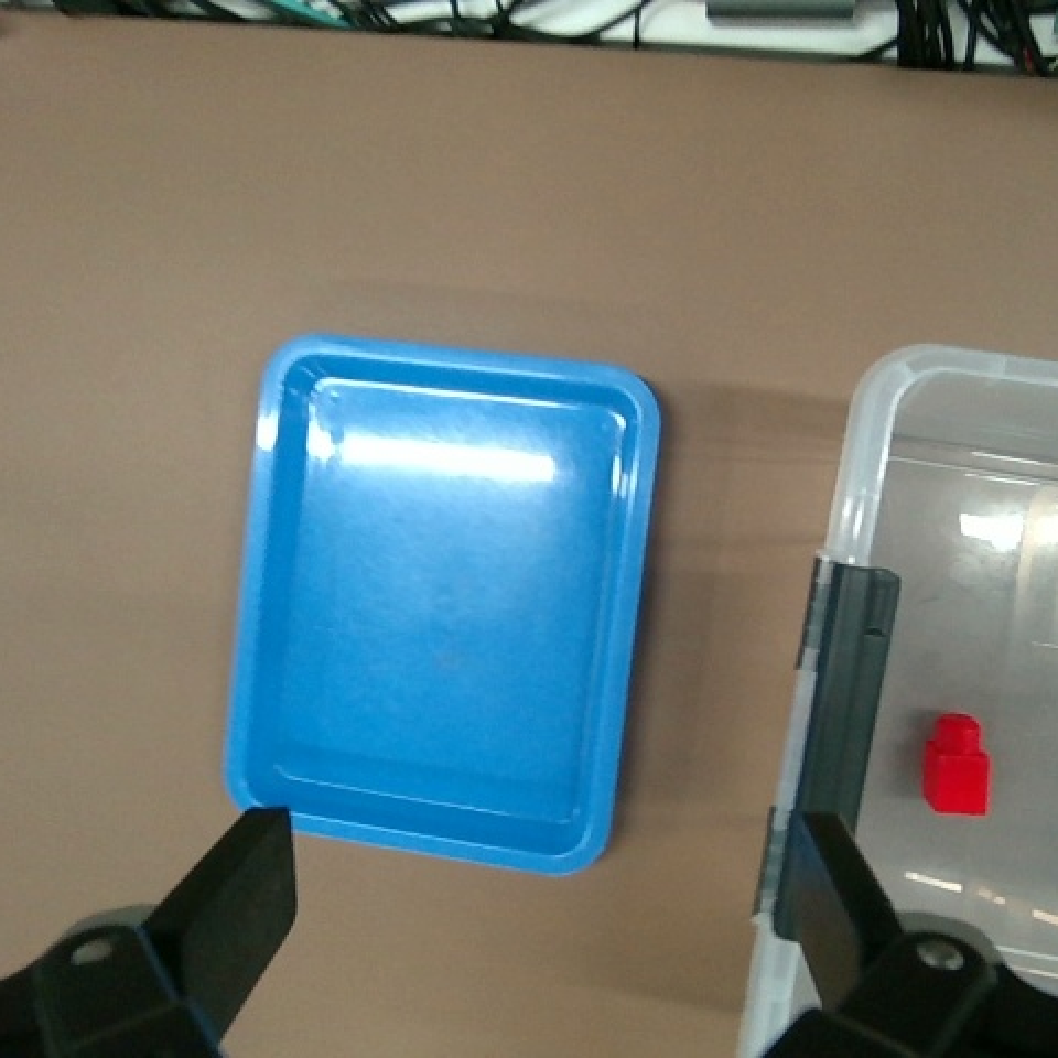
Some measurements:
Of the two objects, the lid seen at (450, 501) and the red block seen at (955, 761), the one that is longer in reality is the lid.
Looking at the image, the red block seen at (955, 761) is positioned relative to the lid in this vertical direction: down.
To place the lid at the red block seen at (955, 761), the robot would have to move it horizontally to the right in the image.
